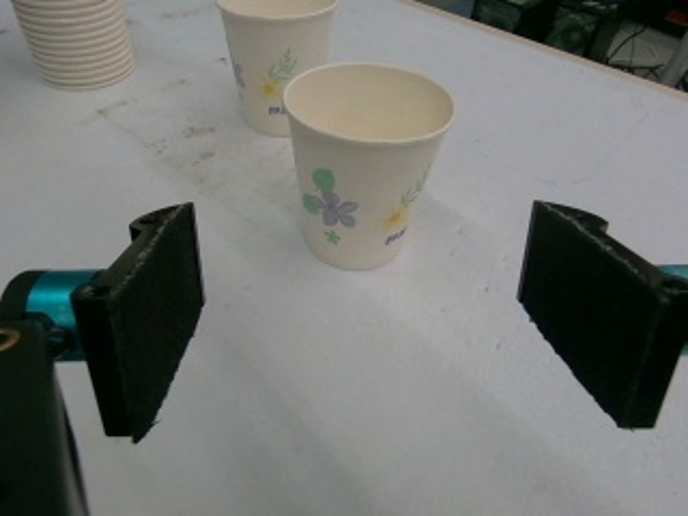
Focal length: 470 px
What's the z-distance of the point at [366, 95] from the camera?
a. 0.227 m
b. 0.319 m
a
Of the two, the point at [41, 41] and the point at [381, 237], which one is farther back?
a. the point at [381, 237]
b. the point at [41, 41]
b
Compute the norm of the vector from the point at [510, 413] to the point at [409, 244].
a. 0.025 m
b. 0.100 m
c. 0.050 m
b
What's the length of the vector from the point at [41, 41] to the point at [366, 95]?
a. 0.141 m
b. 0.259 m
b
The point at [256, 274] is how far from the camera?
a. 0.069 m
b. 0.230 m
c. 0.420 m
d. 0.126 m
b
